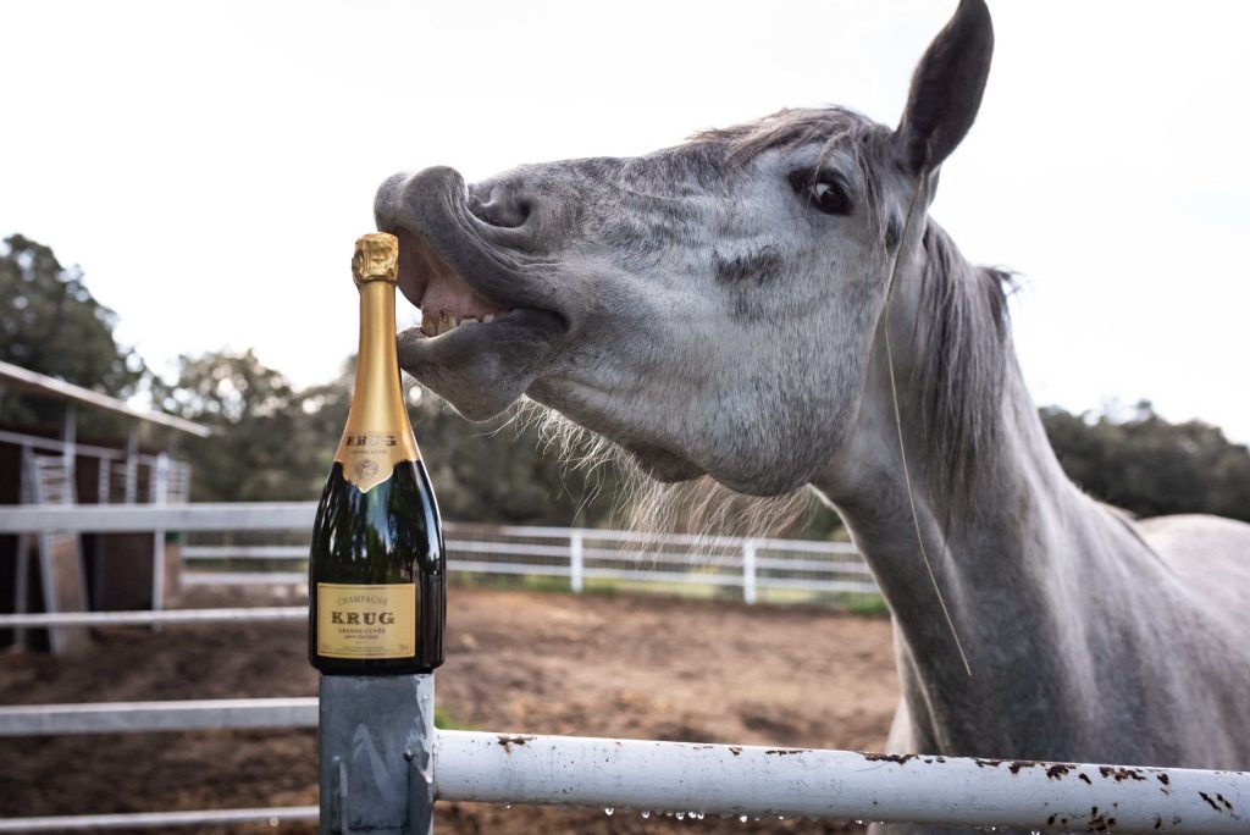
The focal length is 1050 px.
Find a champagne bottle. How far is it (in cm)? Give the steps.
Pixel: (376, 512)
Edge pixels: (376, 233), (376, 673)
Apparent span = 673 - 233 = 440 px
Actual span ≈ 31.5 cm
Distance = focal length × actual span / apparent span = 1050 × 31.5 / 440 = 75.2 cm
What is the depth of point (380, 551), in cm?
75.0
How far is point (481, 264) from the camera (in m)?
0.90
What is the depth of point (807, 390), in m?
1.11
